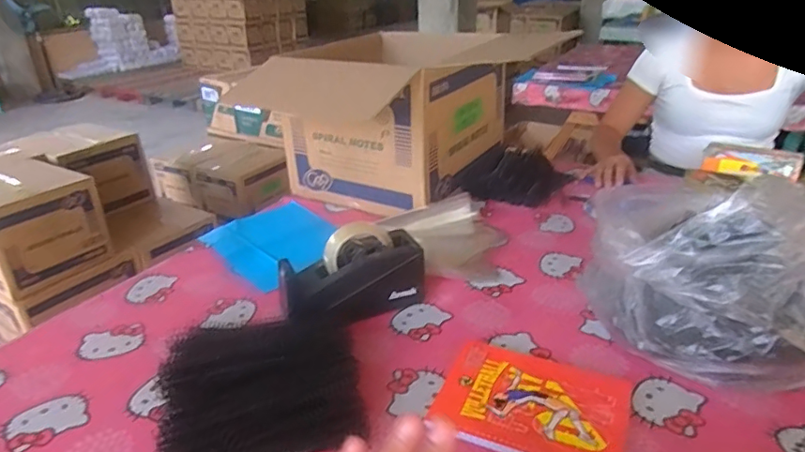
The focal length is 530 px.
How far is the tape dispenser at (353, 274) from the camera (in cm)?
74.0
